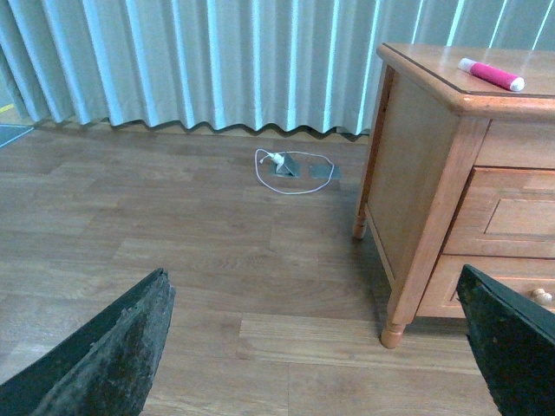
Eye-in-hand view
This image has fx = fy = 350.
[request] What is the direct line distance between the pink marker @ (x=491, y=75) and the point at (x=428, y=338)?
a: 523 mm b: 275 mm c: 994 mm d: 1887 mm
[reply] a
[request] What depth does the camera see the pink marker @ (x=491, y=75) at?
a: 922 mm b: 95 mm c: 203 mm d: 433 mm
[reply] d
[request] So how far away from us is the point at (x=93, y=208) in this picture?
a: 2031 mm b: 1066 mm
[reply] b
